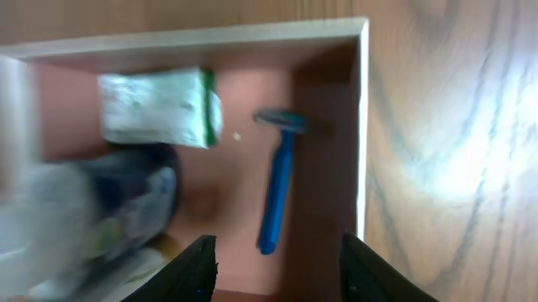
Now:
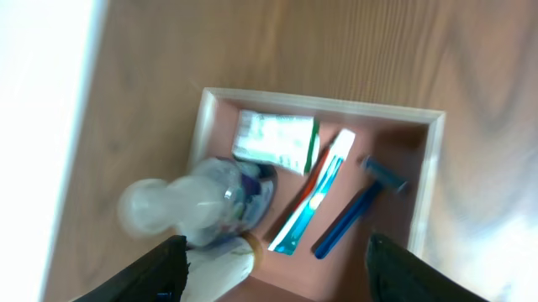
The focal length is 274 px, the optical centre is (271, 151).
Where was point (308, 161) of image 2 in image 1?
[207, 129]
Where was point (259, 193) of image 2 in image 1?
[147, 191]
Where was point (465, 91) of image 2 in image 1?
out of view
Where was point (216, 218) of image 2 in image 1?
[64, 260]
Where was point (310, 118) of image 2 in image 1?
[194, 70]
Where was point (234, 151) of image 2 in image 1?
[106, 135]
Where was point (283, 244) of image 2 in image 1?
hidden
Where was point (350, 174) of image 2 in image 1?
[271, 131]
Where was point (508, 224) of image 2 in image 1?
[465, 154]
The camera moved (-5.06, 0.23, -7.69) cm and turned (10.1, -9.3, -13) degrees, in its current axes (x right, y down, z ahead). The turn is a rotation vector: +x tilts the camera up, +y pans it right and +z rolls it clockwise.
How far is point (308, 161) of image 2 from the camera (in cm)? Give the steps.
Same point in image 1: (207, 129)
Lens distortion: small
Corrected for the turn = (207, 129) rotated by (-10.1, 9.3, 13) degrees = (253, 169)
Shift in x = 253 - 308 = -55 px
Pixels from centre = 253 - 271 = -18 px
Depth = (focal length * move right - pixels from centre * move ahead) / shift = (274 * (-5.06) - (-18) * (-7.69)) / (-55) = (-1386.44 - 138.42) / (-55) = -1524.86 / (-55) = 27.7 cm
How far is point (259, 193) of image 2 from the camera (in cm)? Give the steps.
Same point in image 1: (147, 191)
Lens distortion: small
Corrected for the turn = (147, 191) rotated by (-10.1, 9.3, 13) degrees = (183, 214)
Shift in x = 183 - 259 = -76 px
Pixels from centre = 183 - 271 = -88 px
Depth = (focal length * move right - pixels from centre * move ahead) / shift = (274 * (-5.06) - (-88) * (-7.69)) / (-76) = (-1386.44 - 676.72) / (-76) = -2063.16 / (-76) = 27.1 cm
